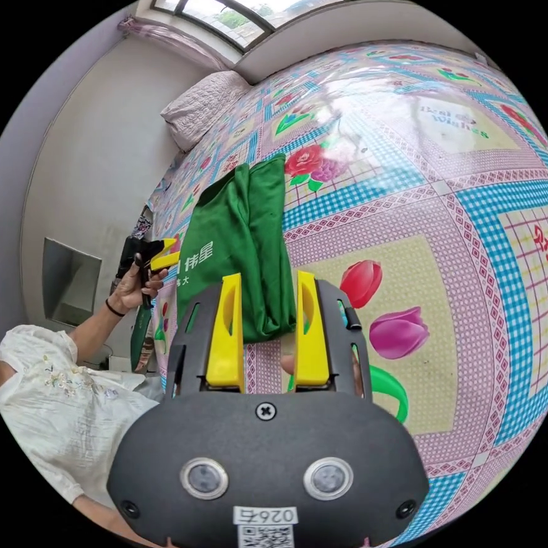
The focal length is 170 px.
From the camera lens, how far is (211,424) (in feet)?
0.126

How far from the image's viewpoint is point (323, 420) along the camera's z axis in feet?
0.133

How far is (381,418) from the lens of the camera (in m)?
0.038

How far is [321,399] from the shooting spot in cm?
4.7

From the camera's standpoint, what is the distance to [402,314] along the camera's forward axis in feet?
0.468

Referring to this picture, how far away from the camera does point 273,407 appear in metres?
0.045

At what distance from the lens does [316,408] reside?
4.4 centimetres

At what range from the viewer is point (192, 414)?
1.59 inches

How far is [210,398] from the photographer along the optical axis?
0.151ft
